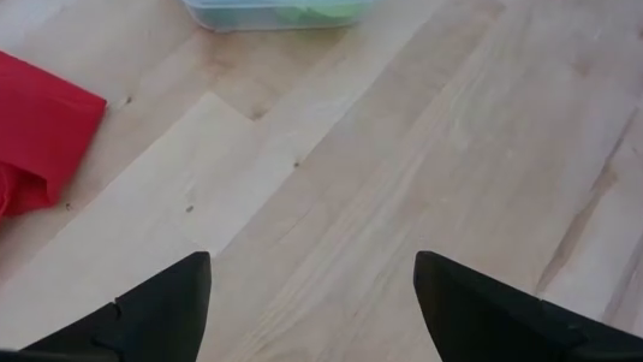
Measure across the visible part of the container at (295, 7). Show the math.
Physical size: about 14.2 cm
Edges: (188, 8), (370, 8)
Size in the image = 370 - 188 = 182 px
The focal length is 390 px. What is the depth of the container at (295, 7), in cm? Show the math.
Depth = focal length * physical size / size in the image = 390 * 14.2 / 182 = 30.4 cm
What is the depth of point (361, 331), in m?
0.257
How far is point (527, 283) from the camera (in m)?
0.276
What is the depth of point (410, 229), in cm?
28.3
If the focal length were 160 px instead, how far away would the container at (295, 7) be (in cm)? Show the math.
Depth = focal length * physical size / size in the image = 160 * 14.2 / 182 = 12.5 cm
